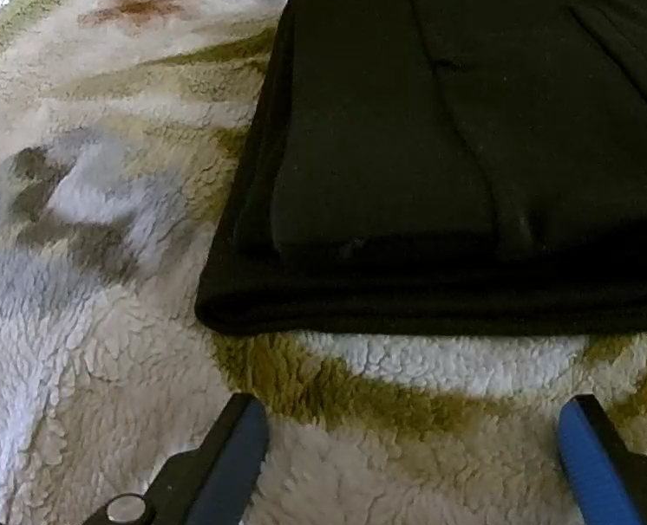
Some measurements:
> How far does the camera sit from the black pants at (504, 152)? Use inches. Use a full sentence.
The black pants at (504, 152) lie at roughly 4.9 inches from the camera.
> Depth reading at the fleece blanket at (70, 490)? Use inches. Use a full sentence.
In this image, the depth of the fleece blanket at (70, 490) is roughly 4.2 inches.
> Estimate the distance from the camera to the fluffy blanket at (27, 404). Use inches. Use a full sentence.
The camera sees the fluffy blanket at (27, 404) at a depth of 4.7 inches.
> Estimate the distance from the camera to point (253, 373). Use inches. Use a full sentence.
The distance from the camera to point (253, 373) is 5.0 inches.
> between point (618, 350) and point (567, 47) which is further from camera
Use a full sentence.
Of point (618, 350) and point (567, 47), the one farther from the camera is point (567, 47).
